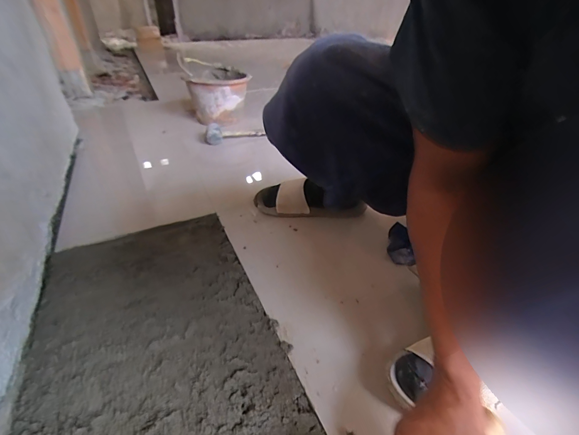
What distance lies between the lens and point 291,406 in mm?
409

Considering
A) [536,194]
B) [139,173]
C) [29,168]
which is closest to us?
[536,194]

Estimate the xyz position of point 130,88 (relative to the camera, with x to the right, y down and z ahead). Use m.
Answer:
(-1.144, -0.926, 2.186)

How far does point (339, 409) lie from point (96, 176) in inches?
51.26

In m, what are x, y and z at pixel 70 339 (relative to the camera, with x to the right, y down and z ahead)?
(-0.343, 0.191, 0.476)

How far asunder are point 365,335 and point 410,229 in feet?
0.78

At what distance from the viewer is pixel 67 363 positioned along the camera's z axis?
1.462 feet

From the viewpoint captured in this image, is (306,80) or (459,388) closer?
(459,388)

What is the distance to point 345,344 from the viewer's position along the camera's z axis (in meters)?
0.48

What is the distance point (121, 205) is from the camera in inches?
55.50

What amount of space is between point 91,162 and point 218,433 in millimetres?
1212

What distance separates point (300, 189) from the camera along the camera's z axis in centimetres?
72.9

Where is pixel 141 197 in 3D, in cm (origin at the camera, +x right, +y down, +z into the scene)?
(-72.3, -9.6, 148.6)

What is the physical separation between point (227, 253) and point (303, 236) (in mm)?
175

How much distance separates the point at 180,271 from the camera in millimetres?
596

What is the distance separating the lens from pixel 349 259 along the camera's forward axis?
2.122ft

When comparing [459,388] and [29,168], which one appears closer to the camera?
[459,388]

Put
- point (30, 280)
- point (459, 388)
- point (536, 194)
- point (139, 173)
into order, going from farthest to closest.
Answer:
point (139, 173), point (30, 280), point (459, 388), point (536, 194)

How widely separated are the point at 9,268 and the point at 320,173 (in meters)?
0.48

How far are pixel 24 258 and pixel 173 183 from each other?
3.543 ft

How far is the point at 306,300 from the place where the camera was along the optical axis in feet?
1.81

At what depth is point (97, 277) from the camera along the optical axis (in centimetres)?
58.5

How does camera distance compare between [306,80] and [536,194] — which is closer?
[536,194]
